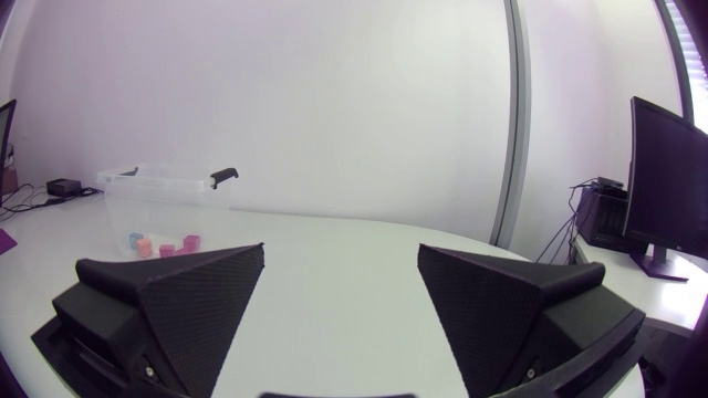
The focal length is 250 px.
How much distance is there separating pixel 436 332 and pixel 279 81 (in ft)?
2.43

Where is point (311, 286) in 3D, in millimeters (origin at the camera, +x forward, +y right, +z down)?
(407, -56, 173)

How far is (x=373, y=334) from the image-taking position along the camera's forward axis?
0.989ft

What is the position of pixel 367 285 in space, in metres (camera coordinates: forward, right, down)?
(0.426, 0.043, 0.179)

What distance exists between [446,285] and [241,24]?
34.31 inches

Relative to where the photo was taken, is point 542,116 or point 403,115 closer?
point 403,115

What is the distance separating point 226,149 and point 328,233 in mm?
417

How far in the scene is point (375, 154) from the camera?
776mm

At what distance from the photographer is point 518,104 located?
1.816 feet

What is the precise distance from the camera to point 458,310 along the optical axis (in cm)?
6.9

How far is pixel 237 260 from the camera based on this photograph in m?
0.08

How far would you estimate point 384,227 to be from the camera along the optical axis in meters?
0.75

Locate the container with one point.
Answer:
(164, 199)

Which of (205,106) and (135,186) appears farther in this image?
(205,106)

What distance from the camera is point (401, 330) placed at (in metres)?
0.31

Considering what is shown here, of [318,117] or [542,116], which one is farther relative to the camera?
[542,116]

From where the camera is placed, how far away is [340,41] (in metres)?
0.69

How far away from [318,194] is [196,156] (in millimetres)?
430
